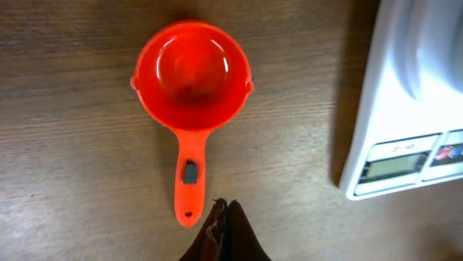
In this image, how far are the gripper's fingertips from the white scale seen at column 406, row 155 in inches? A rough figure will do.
7 inches

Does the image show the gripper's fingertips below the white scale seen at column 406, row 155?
yes

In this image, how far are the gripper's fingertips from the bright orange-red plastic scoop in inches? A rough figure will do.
3 inches

